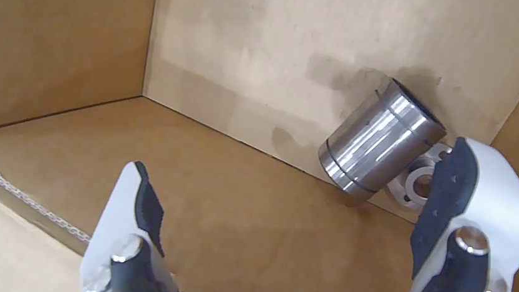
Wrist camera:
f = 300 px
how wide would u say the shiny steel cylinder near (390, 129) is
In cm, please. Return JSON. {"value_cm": 4.8}
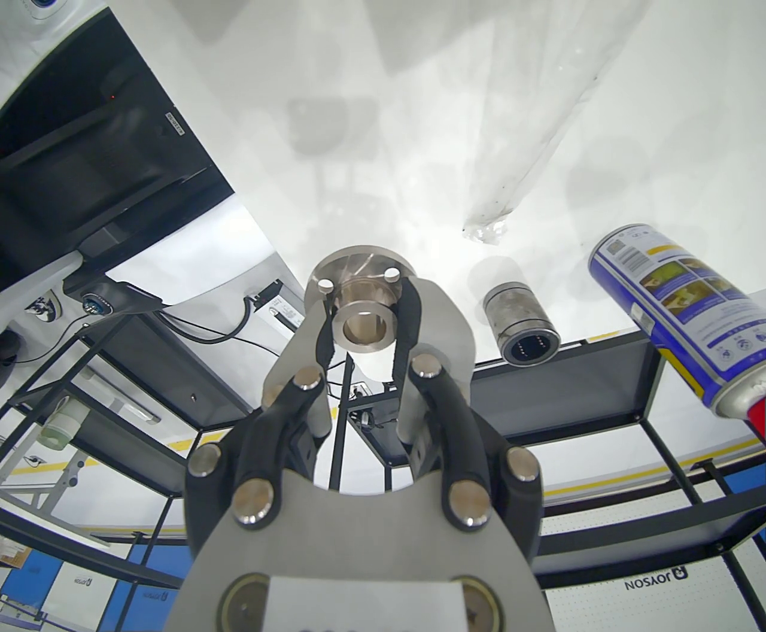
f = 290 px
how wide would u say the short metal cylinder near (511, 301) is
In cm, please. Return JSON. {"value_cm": 5.1}
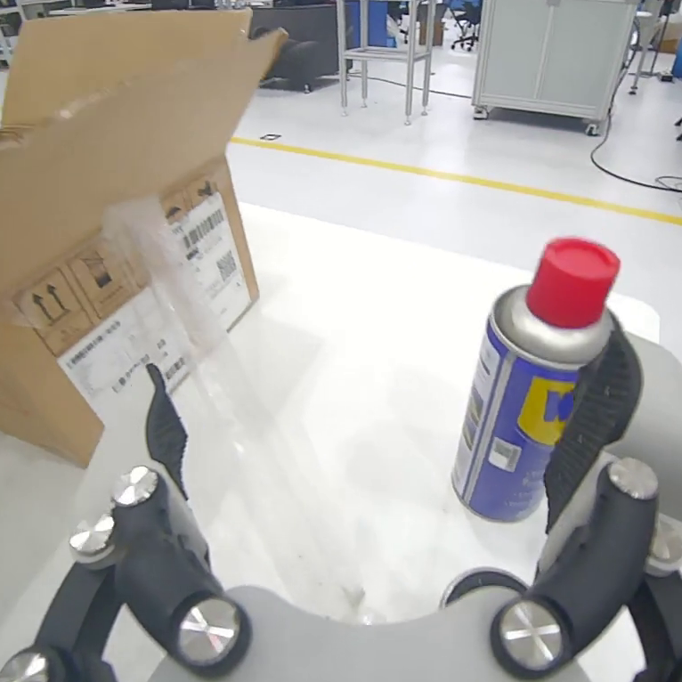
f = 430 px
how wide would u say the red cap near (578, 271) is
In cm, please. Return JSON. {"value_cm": 3.1}
